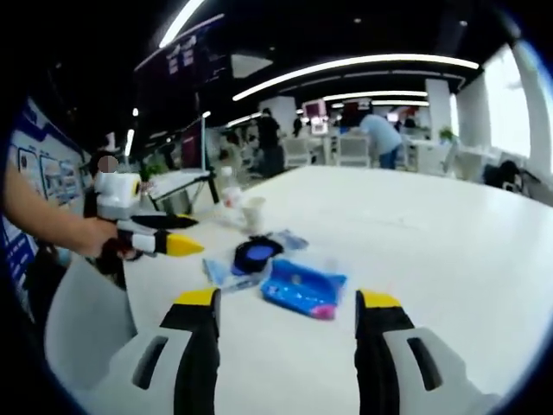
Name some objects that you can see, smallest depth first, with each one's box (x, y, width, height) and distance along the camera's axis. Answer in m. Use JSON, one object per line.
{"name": "blue plastic packet", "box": [261, 259, 86, 61], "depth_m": 0.261}
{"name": "black tape roll", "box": [233, 236, 50, 38], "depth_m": 0.353}
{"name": "white paper cup", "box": [242, 197, 23, 36], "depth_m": 0.454}
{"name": "clear plastic bottle", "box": [221, 166, 21, 44], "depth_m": 0.509}
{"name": "white chair", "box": [336, 136, 35, 32], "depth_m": 2.394}
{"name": "white chair", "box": [398, 135, 18, 35], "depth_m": 2.474}
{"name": "white chair", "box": [282, 138, 30, 31], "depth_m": 3.030}
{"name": "white chair", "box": [240, 144, 14, 24], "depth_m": 4.095}

